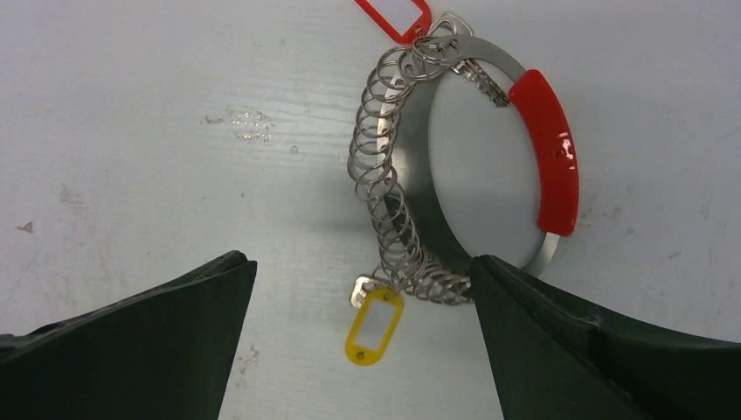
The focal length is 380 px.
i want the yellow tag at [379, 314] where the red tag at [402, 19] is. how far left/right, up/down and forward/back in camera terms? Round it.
right 1 cm; up 15 cm; back 3 cm
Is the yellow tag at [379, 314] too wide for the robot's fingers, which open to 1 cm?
yes
